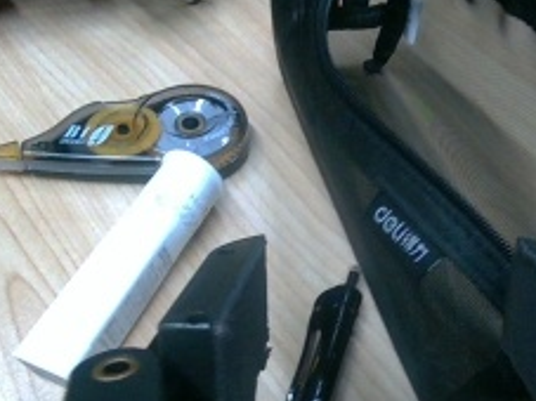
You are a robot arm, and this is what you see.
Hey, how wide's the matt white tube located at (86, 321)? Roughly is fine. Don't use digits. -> twenty-three millimetres
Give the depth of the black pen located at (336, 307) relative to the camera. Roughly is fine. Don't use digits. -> one hundred eighty-five millimetres
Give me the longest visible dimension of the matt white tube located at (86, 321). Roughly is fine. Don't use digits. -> eighty-nine millimetres
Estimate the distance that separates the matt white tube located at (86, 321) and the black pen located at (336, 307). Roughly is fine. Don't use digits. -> eighty-two millimetres
